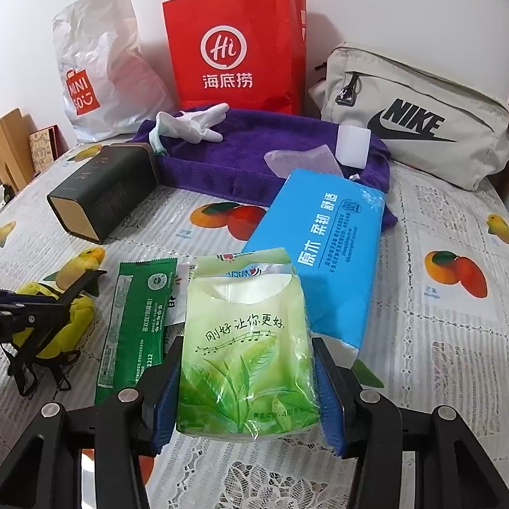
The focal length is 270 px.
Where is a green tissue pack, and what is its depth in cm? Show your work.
Location: (245, 349)
Opposite edges: (182, 354), (310, 339)
Span in pixels = √((310 - 182)² + (354 - 339)²) = 129 px
Physical span ≈ 5.0 cm
Distance = focal length · physical span / span in pixels = 270 · 5.0 / 129 = 10.5 cm
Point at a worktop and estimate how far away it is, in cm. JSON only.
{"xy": [464, 336], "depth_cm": 17.7}
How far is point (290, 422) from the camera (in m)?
0.085
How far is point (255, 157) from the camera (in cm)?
35.7
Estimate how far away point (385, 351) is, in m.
0.179
